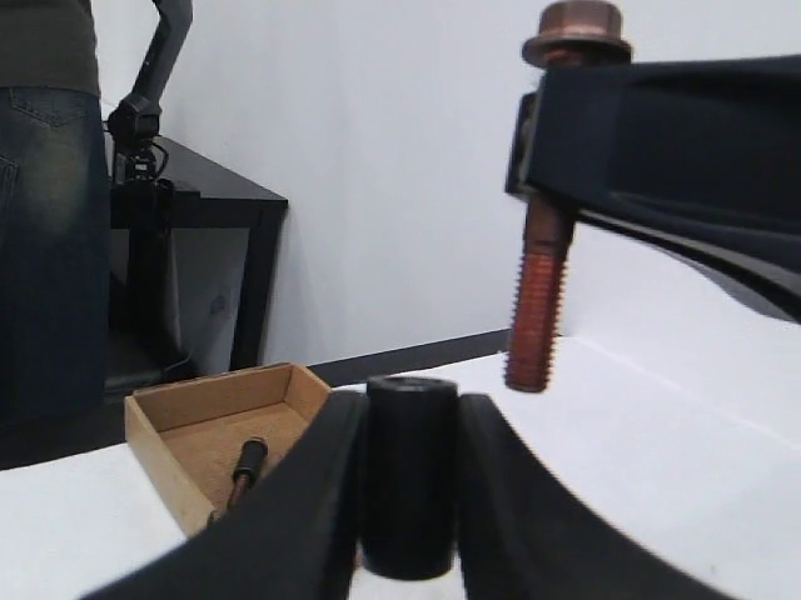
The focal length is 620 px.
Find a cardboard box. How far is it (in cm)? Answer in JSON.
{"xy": [157, 453], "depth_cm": 43.9}
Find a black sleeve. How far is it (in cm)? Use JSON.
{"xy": [411, 488], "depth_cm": 10.9}
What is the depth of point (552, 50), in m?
0.11
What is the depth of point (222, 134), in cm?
171.6
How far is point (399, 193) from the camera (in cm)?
116.5
